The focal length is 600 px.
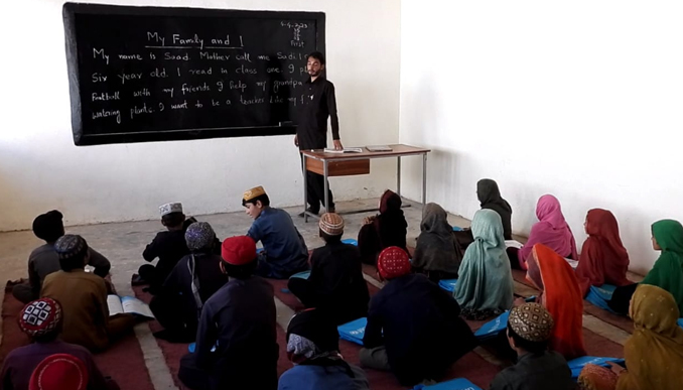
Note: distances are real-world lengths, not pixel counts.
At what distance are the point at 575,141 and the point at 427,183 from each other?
2.24 m

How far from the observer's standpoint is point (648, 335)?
2.22 meters

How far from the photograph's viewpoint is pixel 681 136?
3.99 m

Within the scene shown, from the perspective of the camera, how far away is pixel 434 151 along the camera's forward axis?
667 centimetres

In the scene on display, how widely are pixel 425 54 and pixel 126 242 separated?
373 cm

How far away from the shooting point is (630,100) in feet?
14.2

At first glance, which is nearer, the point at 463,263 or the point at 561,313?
the point at 561,313

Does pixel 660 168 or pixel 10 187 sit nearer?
pixel 660 168

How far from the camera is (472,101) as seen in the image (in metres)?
5.98

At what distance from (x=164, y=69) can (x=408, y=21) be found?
2.81 m

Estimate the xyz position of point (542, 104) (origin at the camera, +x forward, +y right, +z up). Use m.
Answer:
(5.12, 1.71, 0.77)

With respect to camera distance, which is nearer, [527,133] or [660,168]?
[660,168]

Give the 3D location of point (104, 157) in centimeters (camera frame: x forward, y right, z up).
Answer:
(605, -239, 38)

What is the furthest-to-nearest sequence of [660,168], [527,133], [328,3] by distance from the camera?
[328,3] → [527,133] → [660,168]

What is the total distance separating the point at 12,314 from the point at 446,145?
14.4ft

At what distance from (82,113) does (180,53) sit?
1140mm

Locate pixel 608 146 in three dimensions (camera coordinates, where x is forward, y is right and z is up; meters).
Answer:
(4.52, 2.02, 0.36)

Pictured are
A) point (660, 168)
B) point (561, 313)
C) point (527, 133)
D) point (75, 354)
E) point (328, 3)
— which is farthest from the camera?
point (328, 3)

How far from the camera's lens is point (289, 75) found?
6701mm

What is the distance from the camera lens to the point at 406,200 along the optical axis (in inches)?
284

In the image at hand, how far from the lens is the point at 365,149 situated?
6.14 metres

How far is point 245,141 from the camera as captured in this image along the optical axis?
6.60m

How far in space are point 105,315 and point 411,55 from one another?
4876 mm
